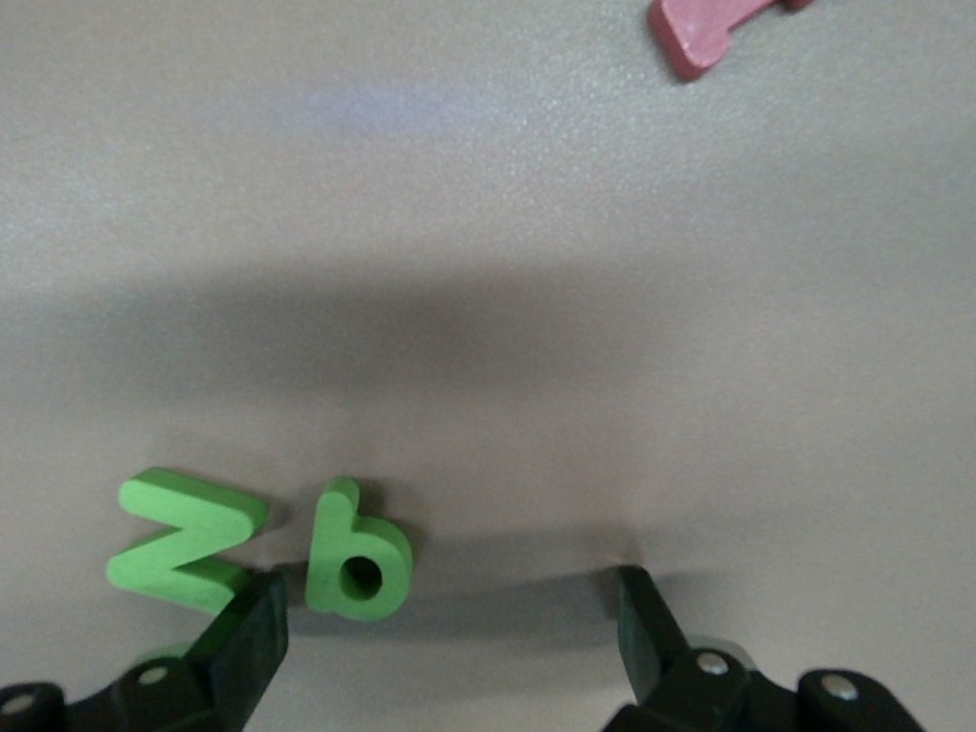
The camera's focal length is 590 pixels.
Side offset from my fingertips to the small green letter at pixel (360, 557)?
0.9 inches to the left.
